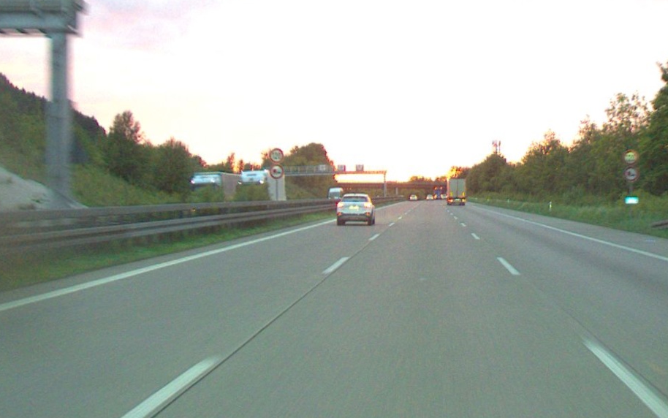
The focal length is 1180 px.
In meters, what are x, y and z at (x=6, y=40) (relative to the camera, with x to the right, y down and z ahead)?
(-7.85, -3.88, 29.42)

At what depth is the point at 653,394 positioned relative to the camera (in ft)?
29.7

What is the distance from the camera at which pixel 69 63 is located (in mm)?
28706

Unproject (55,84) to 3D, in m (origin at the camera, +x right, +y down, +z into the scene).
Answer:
(-6.49, -2.80, 28.52)

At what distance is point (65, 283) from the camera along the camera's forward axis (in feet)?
69.3

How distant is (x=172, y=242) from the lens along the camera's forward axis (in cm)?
3511

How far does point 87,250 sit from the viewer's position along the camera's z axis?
90.0 ft

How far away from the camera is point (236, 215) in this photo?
4869cm

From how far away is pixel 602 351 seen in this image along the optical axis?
37.9 ft

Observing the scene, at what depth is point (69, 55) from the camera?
1131 inches

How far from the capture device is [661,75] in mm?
53575
